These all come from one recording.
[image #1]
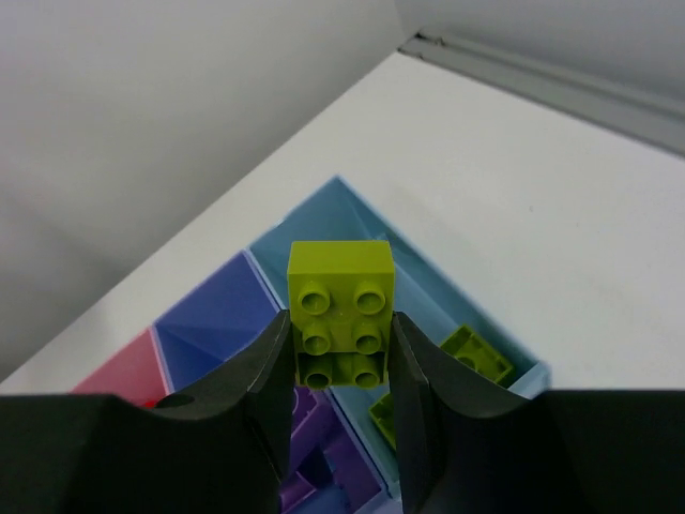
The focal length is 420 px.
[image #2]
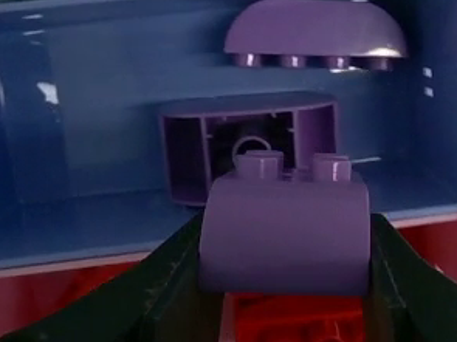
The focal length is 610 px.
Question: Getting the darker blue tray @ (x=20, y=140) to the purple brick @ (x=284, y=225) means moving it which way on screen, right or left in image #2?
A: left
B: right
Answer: B

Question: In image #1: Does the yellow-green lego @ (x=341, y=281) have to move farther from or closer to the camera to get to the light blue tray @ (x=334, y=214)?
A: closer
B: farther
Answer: B

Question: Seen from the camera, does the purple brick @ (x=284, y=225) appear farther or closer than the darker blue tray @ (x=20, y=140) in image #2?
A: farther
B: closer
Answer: B

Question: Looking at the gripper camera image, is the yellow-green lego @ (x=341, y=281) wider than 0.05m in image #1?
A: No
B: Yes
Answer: A

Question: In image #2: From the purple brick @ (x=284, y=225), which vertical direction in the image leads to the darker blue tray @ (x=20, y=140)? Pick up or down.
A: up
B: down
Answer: A

